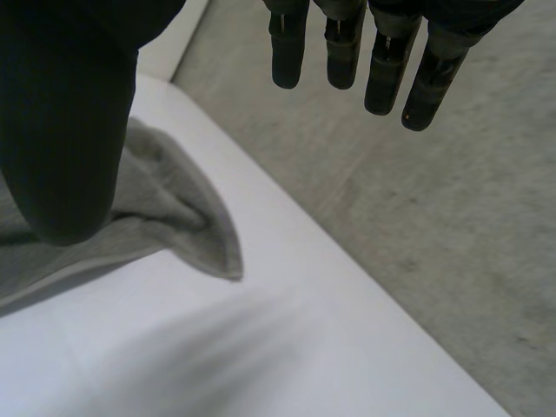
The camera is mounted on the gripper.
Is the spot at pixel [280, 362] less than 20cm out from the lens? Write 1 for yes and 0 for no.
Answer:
0
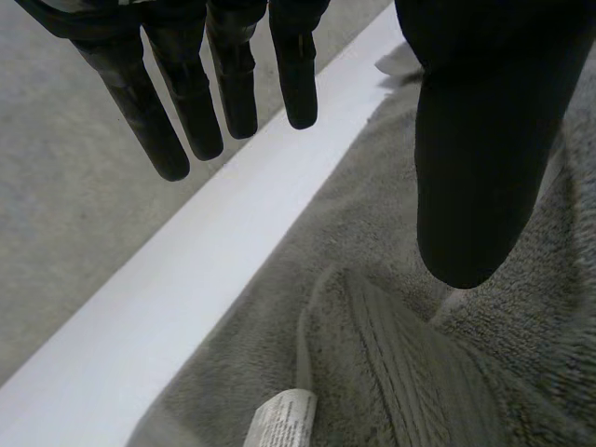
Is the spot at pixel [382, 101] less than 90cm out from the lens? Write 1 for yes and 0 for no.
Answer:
1
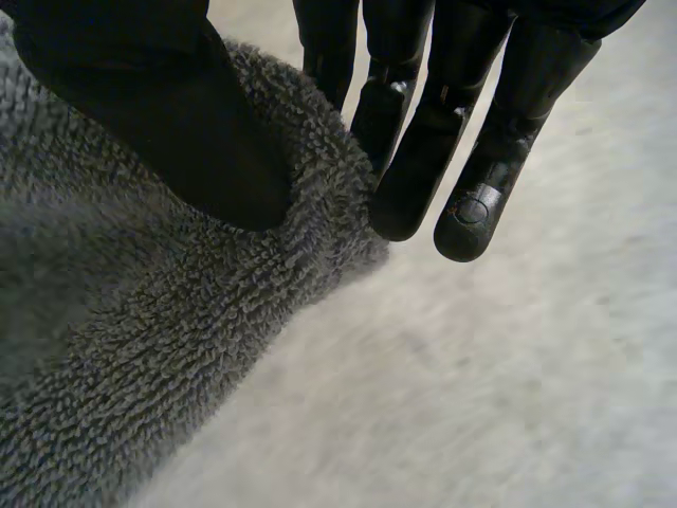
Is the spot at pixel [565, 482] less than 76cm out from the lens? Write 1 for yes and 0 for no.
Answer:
1
